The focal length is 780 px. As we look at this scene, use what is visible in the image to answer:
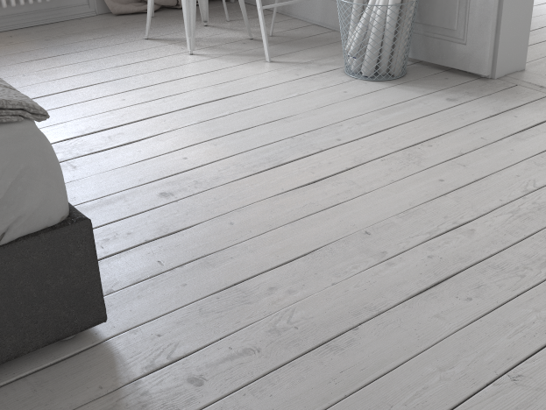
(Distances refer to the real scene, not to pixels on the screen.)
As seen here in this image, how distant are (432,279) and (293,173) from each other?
781mm

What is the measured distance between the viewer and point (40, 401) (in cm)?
169

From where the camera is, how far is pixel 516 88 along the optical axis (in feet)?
11.1

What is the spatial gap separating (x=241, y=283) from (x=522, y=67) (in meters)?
2.16

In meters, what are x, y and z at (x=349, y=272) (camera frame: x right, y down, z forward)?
(0.21, 0.18, 2.10)

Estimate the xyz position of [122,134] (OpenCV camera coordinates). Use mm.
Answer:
(-571, -268, 3021)

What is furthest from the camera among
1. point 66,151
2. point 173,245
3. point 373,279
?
point 66,151

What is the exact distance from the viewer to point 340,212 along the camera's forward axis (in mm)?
2409

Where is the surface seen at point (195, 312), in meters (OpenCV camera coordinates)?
(-0.19, 0.27, 1.96)

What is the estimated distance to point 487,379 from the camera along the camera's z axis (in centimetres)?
169

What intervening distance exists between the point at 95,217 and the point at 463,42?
6.33 ft

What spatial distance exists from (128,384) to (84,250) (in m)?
0.31

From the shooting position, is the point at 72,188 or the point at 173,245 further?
the point at 72,188

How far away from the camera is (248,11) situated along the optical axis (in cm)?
469

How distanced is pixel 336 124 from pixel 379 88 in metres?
0.48

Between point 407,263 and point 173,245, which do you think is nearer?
point 407,263

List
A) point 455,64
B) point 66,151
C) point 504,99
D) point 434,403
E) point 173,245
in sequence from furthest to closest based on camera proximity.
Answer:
point 455,64, point 504,99, point 66,151, point 173,245, point 434,403

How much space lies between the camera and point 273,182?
2.61 meters

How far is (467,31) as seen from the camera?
136 inches

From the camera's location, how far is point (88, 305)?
6.00 ft

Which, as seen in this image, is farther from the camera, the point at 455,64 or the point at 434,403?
the point at 455,64

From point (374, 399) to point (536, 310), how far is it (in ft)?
1.77

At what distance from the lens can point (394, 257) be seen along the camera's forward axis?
216 cm
